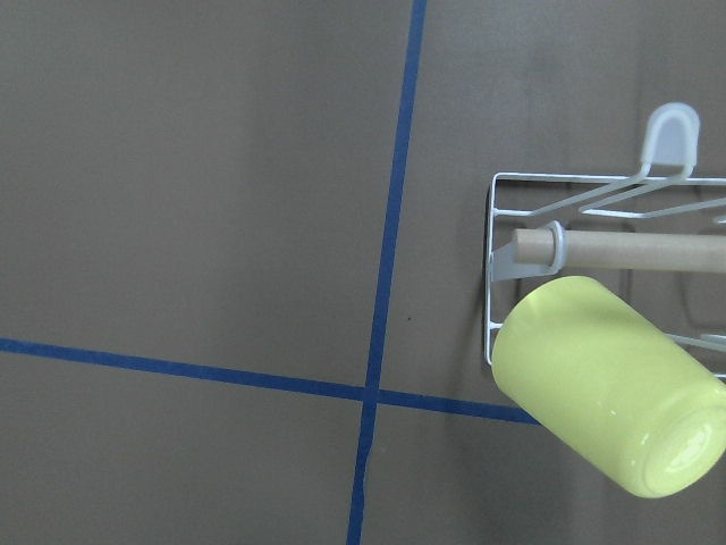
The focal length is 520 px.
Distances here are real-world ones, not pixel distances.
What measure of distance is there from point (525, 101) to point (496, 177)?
60 millimetres

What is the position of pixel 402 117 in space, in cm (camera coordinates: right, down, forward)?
(2.7, -11.1, 38.0)

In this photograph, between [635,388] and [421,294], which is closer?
[635,388]

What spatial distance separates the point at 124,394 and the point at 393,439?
7.96 inches

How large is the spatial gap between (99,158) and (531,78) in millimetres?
328

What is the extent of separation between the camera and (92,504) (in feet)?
1.275

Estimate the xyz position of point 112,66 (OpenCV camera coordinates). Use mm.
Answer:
(-195, -159, 407)

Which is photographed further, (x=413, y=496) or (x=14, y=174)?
(x=14, y=174)

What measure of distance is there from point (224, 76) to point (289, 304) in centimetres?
18.0

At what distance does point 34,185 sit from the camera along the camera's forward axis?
40.8 cm

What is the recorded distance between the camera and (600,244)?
19.4cm

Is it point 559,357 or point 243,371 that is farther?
point 243,371

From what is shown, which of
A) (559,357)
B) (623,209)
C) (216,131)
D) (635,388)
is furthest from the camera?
(216,131)

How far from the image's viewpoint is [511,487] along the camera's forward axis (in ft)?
1.175

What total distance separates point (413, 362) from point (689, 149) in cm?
21.8

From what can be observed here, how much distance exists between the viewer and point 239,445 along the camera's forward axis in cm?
37.9

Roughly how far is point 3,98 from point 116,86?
0.095 m

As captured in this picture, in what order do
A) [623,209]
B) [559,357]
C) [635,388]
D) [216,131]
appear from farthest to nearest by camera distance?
[216,131] > [623,209] > [559,357] > [635,388]

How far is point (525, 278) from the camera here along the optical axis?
0.365 m

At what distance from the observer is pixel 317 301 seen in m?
0.379

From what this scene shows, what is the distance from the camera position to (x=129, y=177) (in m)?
0.400

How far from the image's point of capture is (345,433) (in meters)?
0.372

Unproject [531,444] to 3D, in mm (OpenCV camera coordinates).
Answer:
(114, 119, 358)
